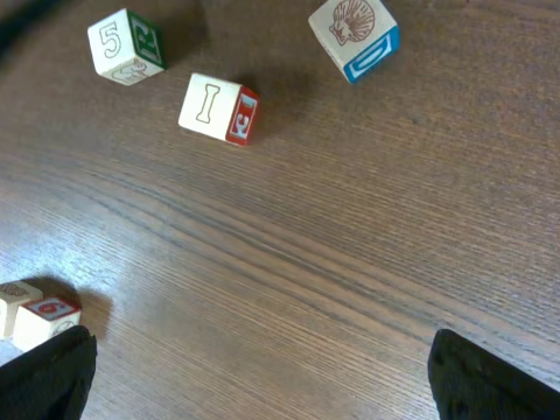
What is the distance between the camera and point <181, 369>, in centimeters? 24.9
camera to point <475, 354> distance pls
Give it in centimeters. 8.0
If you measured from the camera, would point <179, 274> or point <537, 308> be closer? point <537, 308>
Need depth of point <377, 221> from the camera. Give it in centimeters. 20.8
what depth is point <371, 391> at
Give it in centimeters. 21.2
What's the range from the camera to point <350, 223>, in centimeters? 21.2
